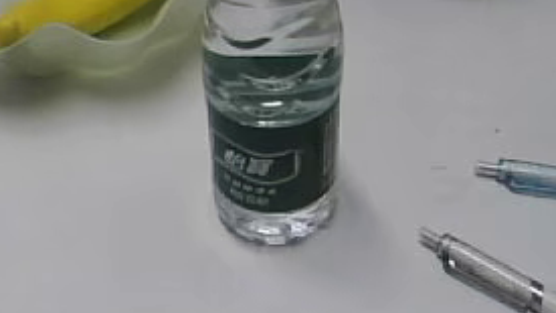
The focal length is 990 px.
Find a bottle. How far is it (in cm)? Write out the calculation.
Position in the image: (273, 97)
Edge pixels: (203, 55), (342, 55)
Size in pixels = 342 - 203 = 139 px
Real size ≈ 5.5 cm
Depth = focal length · real size / size in pixels = 990 · 5.5 / 139 = 39.2 cm
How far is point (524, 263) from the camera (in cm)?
44.5
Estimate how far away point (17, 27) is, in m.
0.512
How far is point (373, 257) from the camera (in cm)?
45.0
